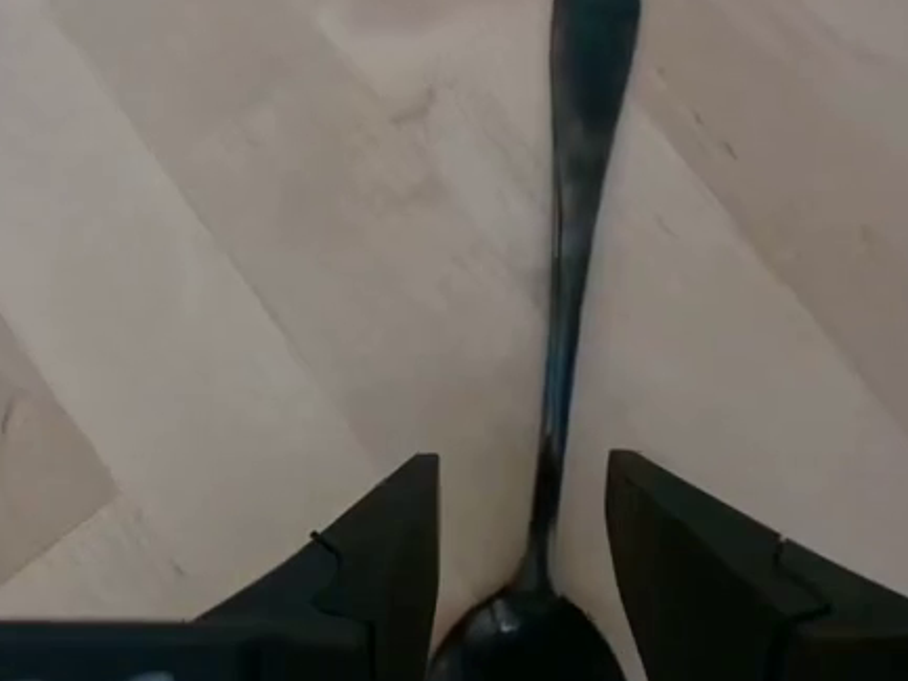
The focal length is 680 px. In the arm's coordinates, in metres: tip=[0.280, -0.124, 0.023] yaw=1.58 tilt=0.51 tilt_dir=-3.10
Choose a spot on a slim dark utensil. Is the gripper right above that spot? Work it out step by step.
Slim dark utensil: at (525, 677)
Spot straight below the gripper: (509, 474)
Offset right in the picture ≈ 0.003 m
Offset up in the picture ≈ -0.040 m
Picture right, in the arm's axes = (cos(yaw), sin(yaw)) = (cos(1.58), sin(1.58)) = (-0.009, 1.000)
Picture up, in the arm's axes = (-sin(yaw), cos(yaw)) = (-1.000, -0.009)
Move = offset right × picture right + offset up × picture up = 0.003 × (-0.009, 1.000) + (-0.040) × (-1.000, -0.009) = (0.040, 0.003) m
Goal = tip + move = (0.280, -0.124) + (0.040, 0.003) = (0.320, -0.121) m
Length of the move = √(0.040² + 0.003²) = 0.040 m
Lined up (within 0.02 m)? 0.040 ≥ 0.02, so no
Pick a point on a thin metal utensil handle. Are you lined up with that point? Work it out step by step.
Thin metal utensil handle: at (590, 86)
Spot straight below the gripper: (509, 474)
Offset right in the picture ≈ 0.019 m
Offset up in the picture ≈ 0.088 m
Picture right, in the arm's axes = (cos(yaw), sin(yaw)) = (cos(1.58), sin(1.58)) = (-0.009, 1.000)
Picture up, in the arm's axes = (-sin(yaw), cos(yaw)) = (-1.000, -0.009)
Move = offset right × picture right + offset up × picture up = 0.019 × (-0.009, 1.000) + 0.088 × (-1.000, -0.009) = (-0.088, 0.018) m
Goal = tip + move = (0.280, -0.124) + (-0.088, 0.018) = (0.192, -0.106) m
Length of the move = √((-0.088)² + 0.018²) = 0.090 m
Lined up (within 0.02 m)? 0.090 ≥ 0.02, so no
